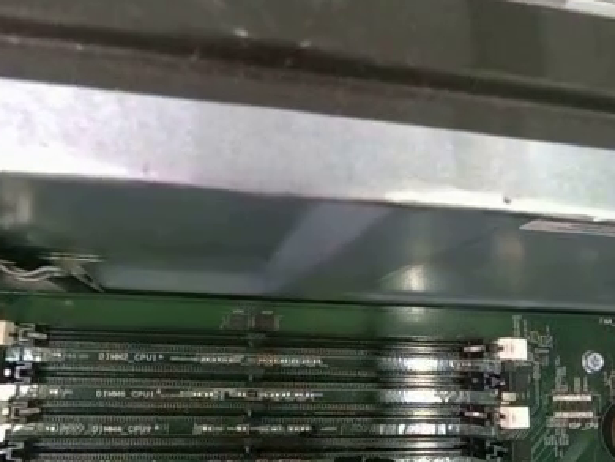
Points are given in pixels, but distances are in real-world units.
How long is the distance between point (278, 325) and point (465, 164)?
0.15 m

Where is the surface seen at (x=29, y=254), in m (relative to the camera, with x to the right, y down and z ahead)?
(-0.067, 0.006, 0.153)

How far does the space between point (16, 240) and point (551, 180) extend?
120 mm

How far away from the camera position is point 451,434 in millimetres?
195

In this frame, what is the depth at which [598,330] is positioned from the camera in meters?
0.22

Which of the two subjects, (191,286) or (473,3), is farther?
(191,286)

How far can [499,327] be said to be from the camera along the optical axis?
20.7 cm

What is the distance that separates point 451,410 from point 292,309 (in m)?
0.06

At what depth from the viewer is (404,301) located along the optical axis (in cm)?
19.9

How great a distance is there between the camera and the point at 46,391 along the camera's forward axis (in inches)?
6.84

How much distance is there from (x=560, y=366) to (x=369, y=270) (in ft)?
0.33

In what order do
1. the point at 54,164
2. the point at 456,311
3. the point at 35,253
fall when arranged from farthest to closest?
the point at 456,311, the point at 35,253, the point at 54,164

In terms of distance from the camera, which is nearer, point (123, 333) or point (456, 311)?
point (123, 333)

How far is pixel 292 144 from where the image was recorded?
48mm

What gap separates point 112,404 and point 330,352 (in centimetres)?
6.6

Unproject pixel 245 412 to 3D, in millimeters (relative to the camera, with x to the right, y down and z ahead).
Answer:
(-18, 54, 185)

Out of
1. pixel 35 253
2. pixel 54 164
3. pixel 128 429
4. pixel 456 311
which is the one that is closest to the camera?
pixel 54 164

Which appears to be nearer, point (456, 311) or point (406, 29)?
point (406, 29)

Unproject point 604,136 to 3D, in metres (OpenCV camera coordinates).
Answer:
(0.026, -0.008, 0.054)

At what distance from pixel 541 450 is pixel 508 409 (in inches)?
1.23

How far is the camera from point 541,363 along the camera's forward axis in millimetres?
209

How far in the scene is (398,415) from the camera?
194 mm

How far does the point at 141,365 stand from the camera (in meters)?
0.18
